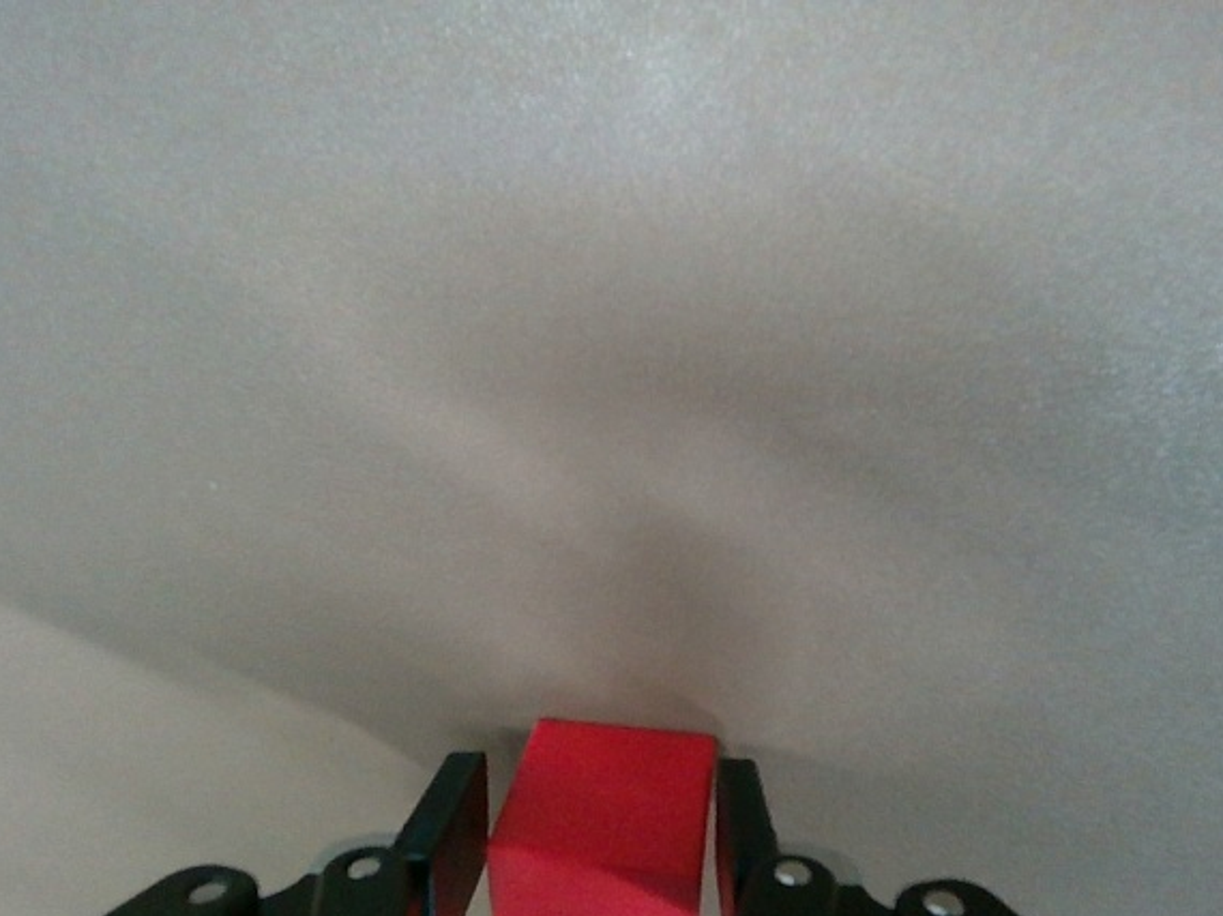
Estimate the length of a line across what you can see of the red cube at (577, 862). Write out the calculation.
Physical size ≈ 3.3 cm
Opposite edges: (490, 855), (699, 874)
Size in the image = √((699 - 490)² + (874 - 855)²) = 210 px
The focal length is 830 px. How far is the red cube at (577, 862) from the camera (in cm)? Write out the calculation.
Distance from the camera = focal length · physical size / size in the image = 830 · 3.3 / 210 = 13.0 cm
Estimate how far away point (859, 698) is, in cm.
13.8
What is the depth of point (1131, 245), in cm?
10.4
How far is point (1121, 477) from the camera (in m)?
0.117
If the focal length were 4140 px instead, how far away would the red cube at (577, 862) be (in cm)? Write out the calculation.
Distance from the camera = focal length · physical size / size in the image = 4140 · 3.3 / 210 = 65.1 cm
